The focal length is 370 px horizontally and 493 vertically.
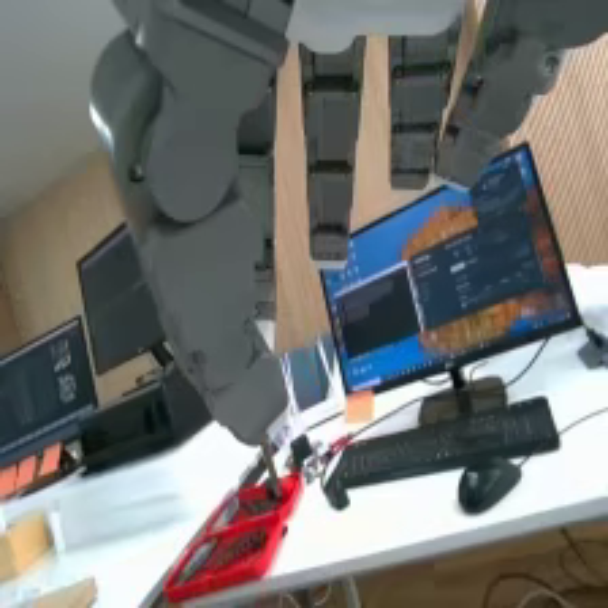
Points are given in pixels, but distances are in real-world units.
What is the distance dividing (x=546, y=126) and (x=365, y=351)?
1.82m

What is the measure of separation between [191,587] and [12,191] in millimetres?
4316

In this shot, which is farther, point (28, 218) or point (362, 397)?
point (28, 218)

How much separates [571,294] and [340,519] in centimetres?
59.5

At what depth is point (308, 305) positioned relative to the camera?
280.5 centimetres

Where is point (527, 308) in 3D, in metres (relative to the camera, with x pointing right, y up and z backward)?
(0.485, -0.009, -0.814)

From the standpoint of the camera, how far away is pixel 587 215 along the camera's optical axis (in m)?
2.05

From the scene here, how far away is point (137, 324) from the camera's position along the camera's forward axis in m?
1.20

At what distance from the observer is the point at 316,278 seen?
109.54 inches

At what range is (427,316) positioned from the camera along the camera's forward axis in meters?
0.91

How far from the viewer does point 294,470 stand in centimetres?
96.6

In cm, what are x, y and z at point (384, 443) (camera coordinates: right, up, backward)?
(17.6, -24.7, -86.3)

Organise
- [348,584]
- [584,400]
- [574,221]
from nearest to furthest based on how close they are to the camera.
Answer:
1. [584,400]
2. [348,584]
3. [574,221]

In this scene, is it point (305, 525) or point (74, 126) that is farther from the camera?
point (74, 126)

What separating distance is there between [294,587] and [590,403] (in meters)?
0.59

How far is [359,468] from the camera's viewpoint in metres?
0.80

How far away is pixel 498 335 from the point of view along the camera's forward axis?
841 millimetres

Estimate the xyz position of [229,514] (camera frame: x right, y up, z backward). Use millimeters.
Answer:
(-187, -380, -881)

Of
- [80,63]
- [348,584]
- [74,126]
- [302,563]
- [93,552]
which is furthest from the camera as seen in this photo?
[74,126]

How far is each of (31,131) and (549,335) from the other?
4175 mm

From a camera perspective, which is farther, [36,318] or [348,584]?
[36,318]

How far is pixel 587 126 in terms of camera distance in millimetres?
2023

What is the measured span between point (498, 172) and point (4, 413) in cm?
175.1
